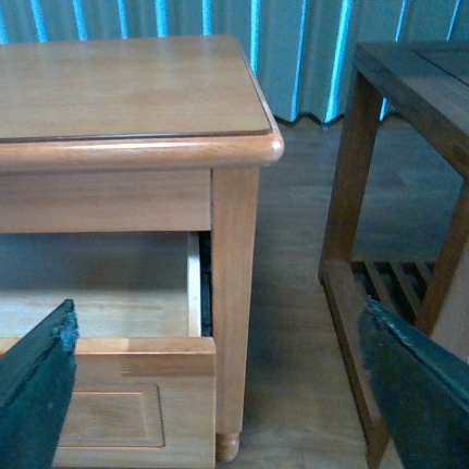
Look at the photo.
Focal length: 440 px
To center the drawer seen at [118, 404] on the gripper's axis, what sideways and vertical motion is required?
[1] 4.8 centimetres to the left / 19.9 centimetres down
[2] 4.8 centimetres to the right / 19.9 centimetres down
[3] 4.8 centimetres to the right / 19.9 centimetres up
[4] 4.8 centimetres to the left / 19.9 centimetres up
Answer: [1]
